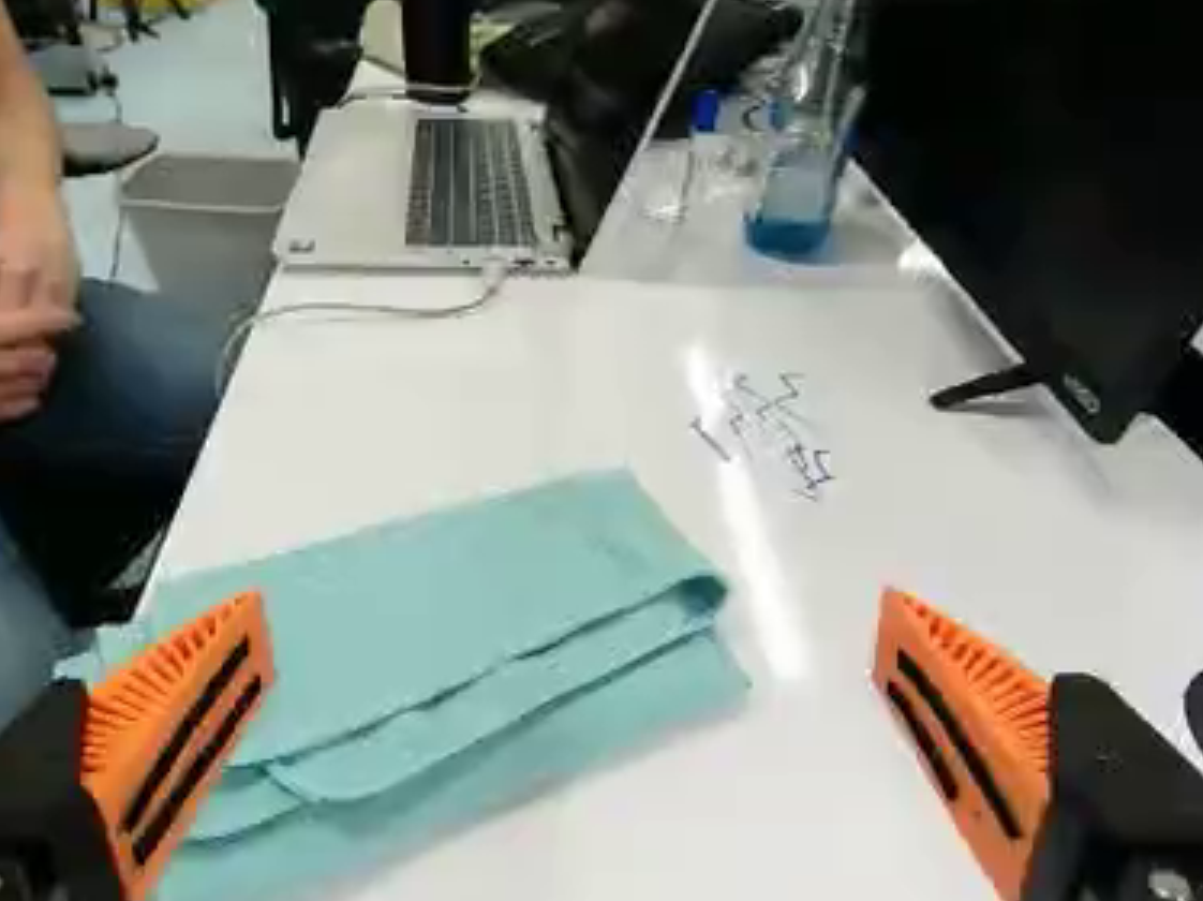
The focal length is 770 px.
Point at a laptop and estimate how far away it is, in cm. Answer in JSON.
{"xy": [413, 188], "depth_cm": 65.3}
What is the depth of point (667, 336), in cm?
53.9
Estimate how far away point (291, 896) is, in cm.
25.5
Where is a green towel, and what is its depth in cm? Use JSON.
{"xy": [471, 654], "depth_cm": 30.4}
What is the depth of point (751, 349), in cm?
53.5
